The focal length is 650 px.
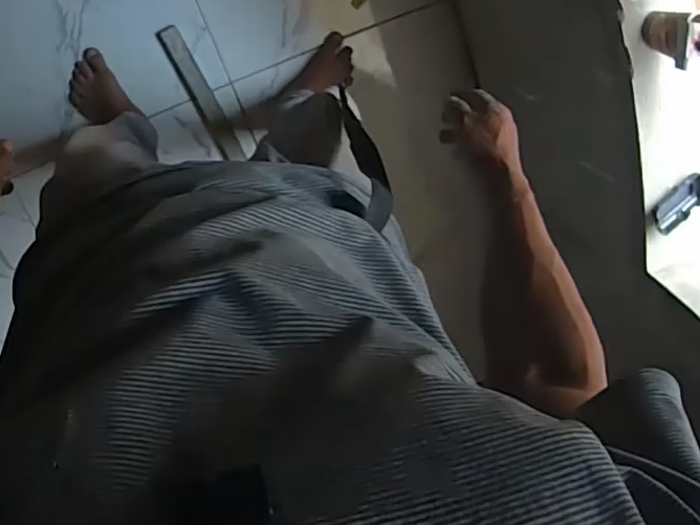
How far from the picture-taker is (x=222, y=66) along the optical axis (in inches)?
48.29

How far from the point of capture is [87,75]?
3.769 ft

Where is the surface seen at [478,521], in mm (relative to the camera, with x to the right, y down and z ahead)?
(44, 78, 186)

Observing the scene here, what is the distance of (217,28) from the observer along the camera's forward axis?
47.36 inches

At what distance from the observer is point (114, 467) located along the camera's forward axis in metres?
0.20

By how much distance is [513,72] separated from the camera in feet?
3.84

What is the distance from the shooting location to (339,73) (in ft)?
4.38

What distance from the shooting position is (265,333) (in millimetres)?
289

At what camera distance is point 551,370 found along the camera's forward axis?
1.345ft

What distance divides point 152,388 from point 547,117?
3.360 feet

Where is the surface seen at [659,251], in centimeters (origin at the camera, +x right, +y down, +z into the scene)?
(49.8, -0.8, 93.6)

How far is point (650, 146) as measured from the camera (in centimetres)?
87.3

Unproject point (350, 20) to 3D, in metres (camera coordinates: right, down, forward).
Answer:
(0.020, -0.492, 1.274)
